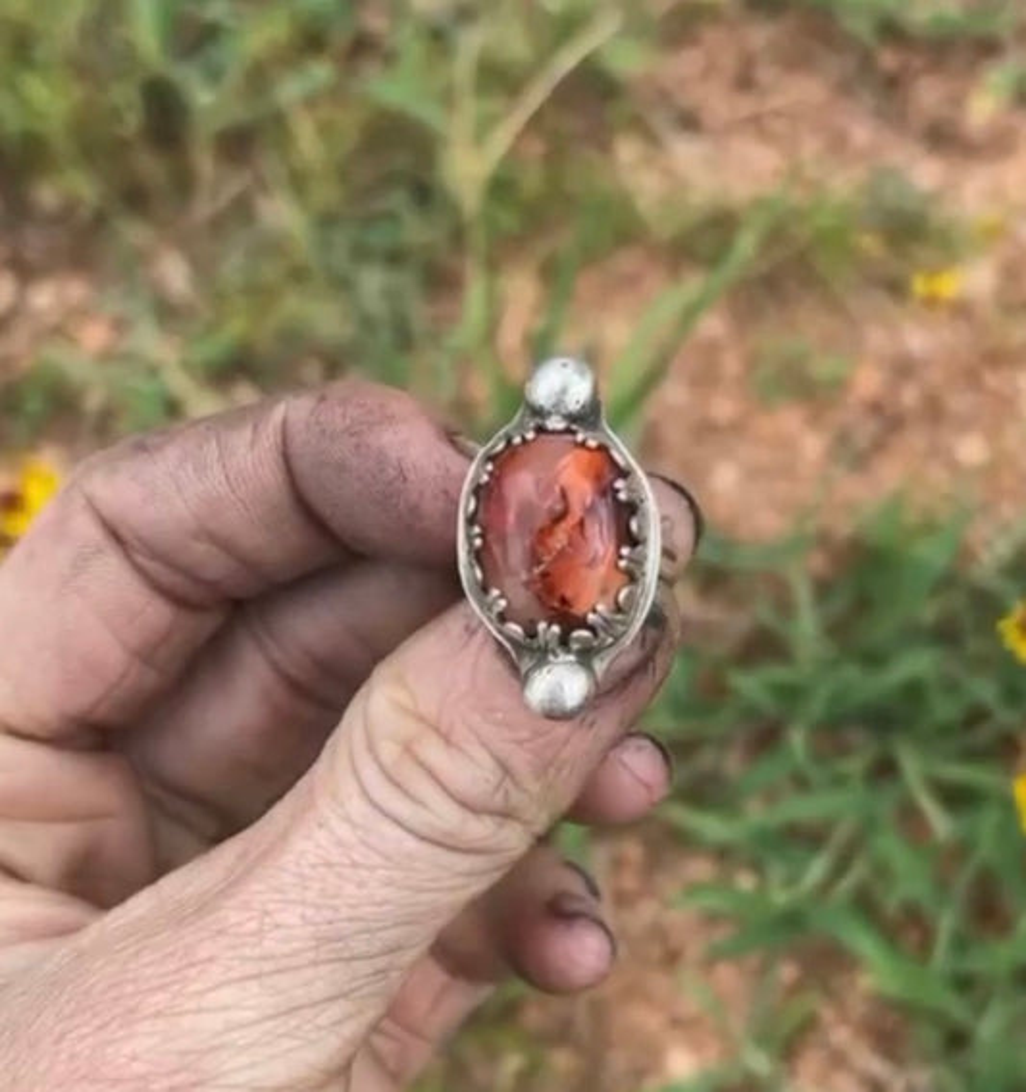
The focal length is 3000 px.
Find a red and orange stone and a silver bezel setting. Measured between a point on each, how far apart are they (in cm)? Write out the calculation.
Red and orange stone: pixel (553, 530), depth ≈ 27.5 cm
Silver bezel setting: pixel (607, 626), depth ≈ 27.8 cm
Offset in the image plane ≈ 1.0 cm
Depth offset = 27.8 - 27.5 = 0.3 cm
Total distance = √(offset in the image plane² + depth offset²) = √(1.0² + 0.3²) = 1.0 cm
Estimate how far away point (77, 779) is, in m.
0.372
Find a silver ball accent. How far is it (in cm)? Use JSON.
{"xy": [559, 690], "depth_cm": 27.8}
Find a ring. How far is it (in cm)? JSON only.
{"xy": [561, 538], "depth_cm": 27.5}
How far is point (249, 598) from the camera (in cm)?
37.6
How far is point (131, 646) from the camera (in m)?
0.370
